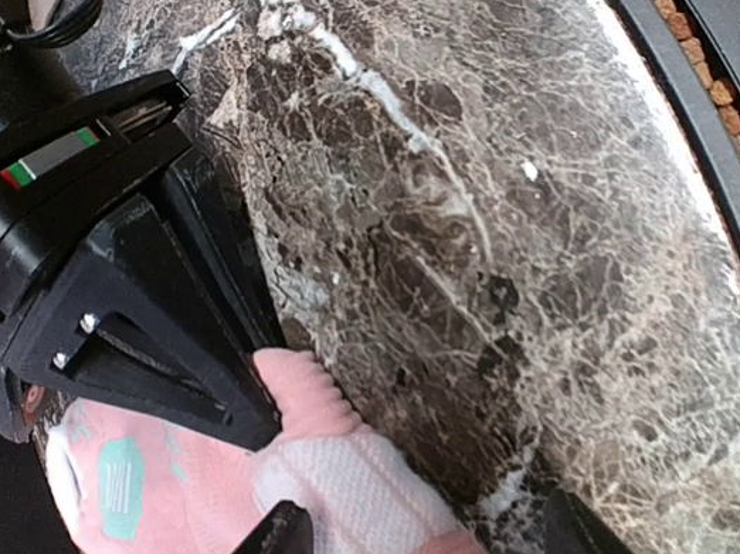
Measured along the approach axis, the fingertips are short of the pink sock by 4 centimetres.
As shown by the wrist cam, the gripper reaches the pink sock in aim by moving down.
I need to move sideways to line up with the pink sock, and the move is 10 centimetres left.
